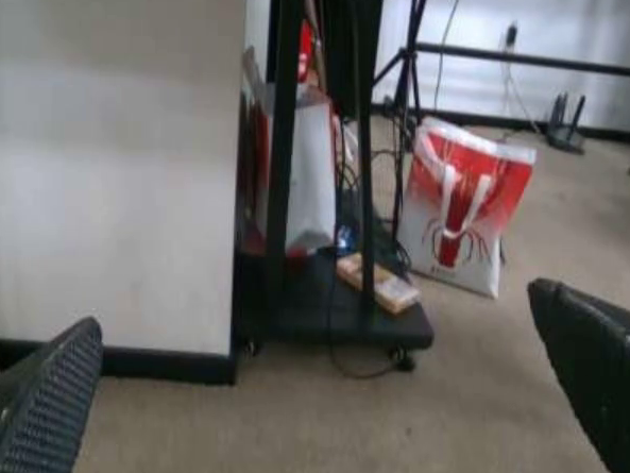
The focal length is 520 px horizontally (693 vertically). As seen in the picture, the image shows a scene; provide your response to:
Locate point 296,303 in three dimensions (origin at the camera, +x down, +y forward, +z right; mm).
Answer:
(108, 1085, -39)

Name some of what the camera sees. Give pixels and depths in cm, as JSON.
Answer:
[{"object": "black shelf stand", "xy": [279, 170], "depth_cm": 98.4}]

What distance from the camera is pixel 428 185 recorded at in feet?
4.518

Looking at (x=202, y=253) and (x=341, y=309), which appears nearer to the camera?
(x=202, y=253)

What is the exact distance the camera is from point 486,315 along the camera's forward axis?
4.360 ft

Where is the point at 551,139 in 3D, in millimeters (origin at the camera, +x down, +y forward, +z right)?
(-386, 2938, 1277)

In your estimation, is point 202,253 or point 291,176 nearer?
point 202,253

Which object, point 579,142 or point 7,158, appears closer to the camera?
point 7,158

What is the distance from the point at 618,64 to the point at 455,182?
227.8 centimetres

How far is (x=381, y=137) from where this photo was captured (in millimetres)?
2542

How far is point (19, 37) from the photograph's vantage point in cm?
75.1

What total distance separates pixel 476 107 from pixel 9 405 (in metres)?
3.165

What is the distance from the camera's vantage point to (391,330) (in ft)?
3.488

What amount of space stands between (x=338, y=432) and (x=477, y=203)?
0.639m

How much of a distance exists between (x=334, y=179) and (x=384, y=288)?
0.209 meters

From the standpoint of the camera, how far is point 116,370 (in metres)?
0.930

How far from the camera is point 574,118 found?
3028mm

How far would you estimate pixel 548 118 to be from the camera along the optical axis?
3.087 m
